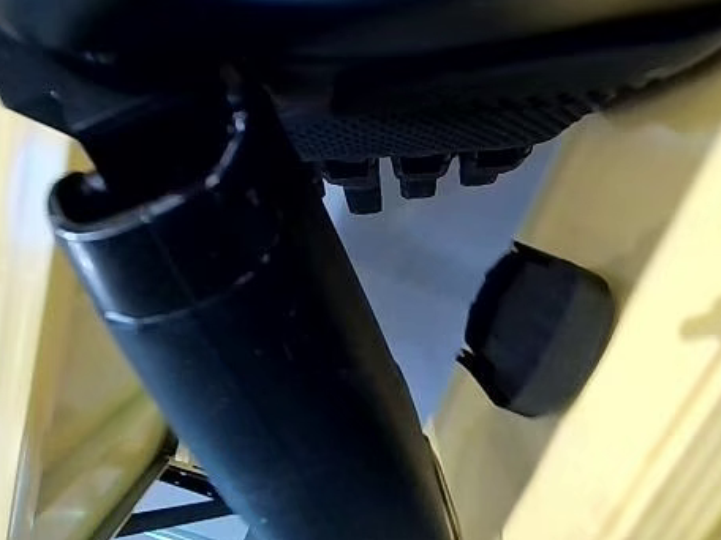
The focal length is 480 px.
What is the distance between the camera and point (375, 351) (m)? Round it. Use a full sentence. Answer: The camera sees point (375, 351) at a depth of 0.07 m.
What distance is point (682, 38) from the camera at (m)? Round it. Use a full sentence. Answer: The distance between the lens and point (682, 38) is 0.05 m.
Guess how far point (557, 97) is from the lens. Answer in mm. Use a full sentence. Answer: From the lens, point (557, 97) is about 61 mm away.
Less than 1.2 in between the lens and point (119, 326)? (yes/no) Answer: no
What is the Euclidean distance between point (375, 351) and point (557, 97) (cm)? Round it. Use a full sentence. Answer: The straight-line distance between point (375, 351) and point (557, 97) is 4 cm.
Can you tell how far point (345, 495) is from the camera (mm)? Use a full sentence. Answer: Point (345, 495) lies at roughly 66 mm from the camera.
